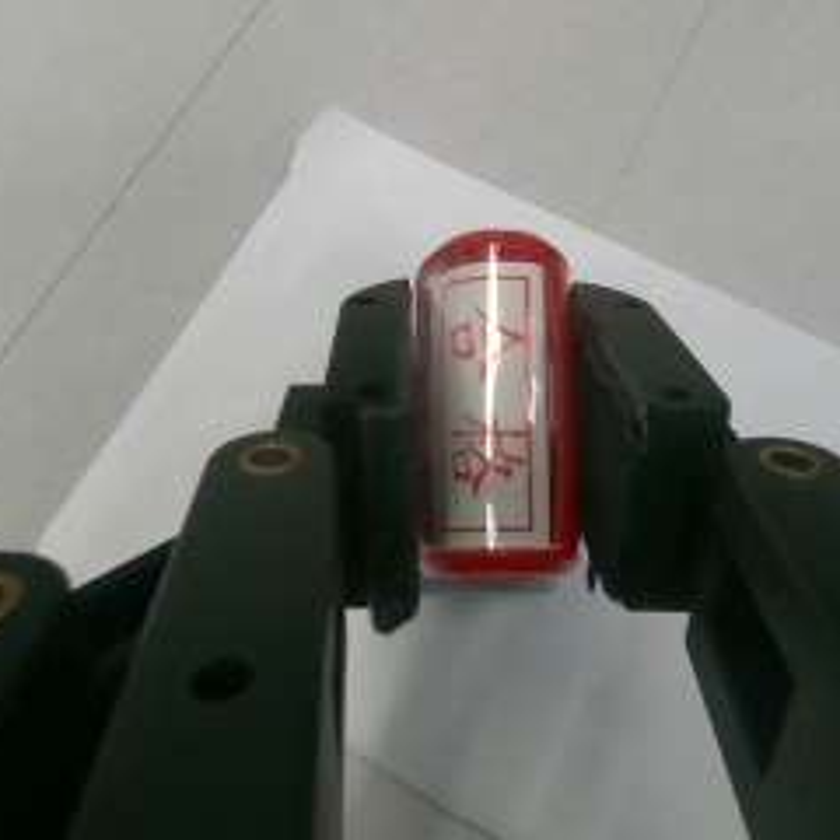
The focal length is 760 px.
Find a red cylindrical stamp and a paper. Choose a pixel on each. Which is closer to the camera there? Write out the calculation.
Red cylindrical stamp: at (495, 428), depth: about 10.2 cm
Paper: at (526, 708), depth: about 13.2 cm
Comparison: 10.2 < 13.2
Closer to the camera: red cylindrical stamp
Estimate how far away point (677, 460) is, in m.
0.084
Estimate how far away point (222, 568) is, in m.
0.064
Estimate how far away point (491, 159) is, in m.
0.163
